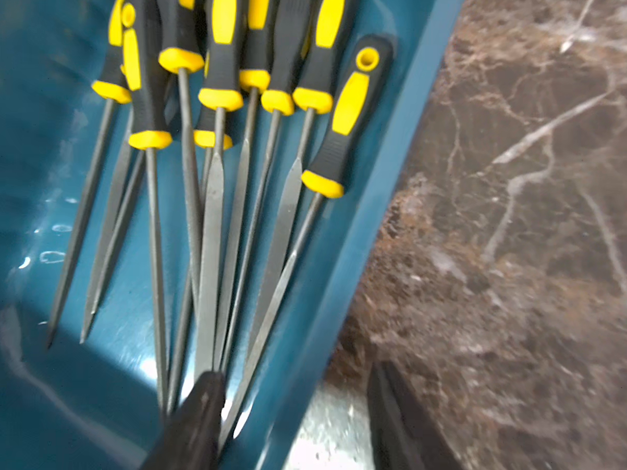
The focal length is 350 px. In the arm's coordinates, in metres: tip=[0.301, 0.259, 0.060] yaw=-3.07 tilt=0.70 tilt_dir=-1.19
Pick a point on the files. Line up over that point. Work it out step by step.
Files: pixel (222, 40)
Going straight down, the gripper lands at: (304, 394)
Offset right in the picture: about -0.035 m
Offset up in the picture: about 0.112 m
Picture right, in the arm's axes = (cos(yaw), sin(yaw)) = (cos(-3.07), sin(-3.07)) = (-0.997, -0.072)
Picture up, in the arm's axes = (-sin(yaw), cos(yaw)) = (0.072, -0.997)
Move = offset right * picture right + offset up * picture up = -0.035 * (-0.997, -0.072) + 0.112 * (0.072, -0.997) = (0.043, -0.109) m
New position = tip + move = (0.301, 0.259) + (0.043, -0.109) = (0.344, 0.150) m
Length of the move = sqrt(0.043^2 + (-0.109)^2) = 0.117 m
Lined up before moving (within 0.02 m)? 0.117 >= 0.02, so no
